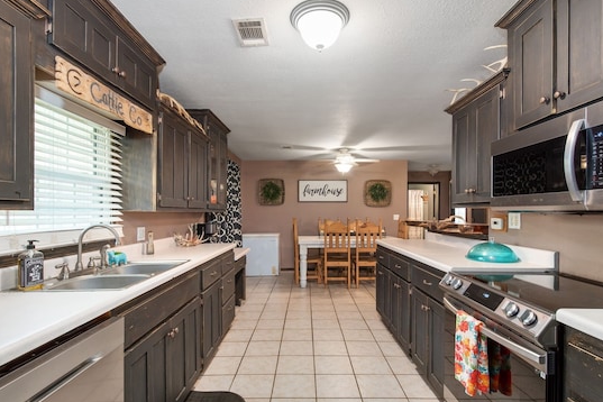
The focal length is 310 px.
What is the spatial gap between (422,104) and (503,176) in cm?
174

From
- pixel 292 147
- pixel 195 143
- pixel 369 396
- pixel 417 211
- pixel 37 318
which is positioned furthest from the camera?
pixel 417 211

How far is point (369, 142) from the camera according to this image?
16.3ft

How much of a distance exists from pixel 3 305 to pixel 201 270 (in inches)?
48.5

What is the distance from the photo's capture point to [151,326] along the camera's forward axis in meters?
1.52

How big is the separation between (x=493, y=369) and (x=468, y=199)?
139cm

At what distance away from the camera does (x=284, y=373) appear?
2.35m

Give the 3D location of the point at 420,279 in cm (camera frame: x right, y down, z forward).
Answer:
(89, 59, 230)

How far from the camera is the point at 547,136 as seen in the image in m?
1.43

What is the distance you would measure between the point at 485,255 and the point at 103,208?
8.70 feet

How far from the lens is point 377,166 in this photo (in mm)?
6771

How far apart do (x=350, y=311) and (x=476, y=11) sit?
3.23 metres

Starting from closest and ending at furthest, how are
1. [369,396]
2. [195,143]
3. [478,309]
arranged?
1. [478,309]
2. [369,396]
3. [195,143]

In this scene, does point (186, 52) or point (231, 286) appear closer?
point (186, 52)

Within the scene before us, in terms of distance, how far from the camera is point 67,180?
187cm

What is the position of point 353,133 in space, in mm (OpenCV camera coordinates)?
(719, -936, 4400)

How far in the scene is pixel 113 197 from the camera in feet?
7.65

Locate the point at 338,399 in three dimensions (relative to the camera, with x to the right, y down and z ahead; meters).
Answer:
(0.25, 1.32, 2.03)

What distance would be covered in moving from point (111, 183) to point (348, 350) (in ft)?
7.79

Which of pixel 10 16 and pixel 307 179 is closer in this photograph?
pixel 10 16

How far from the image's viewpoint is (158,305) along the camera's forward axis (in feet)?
5.25

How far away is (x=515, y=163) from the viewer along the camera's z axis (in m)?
1.65

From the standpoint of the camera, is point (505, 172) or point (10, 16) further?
point (505, 172)
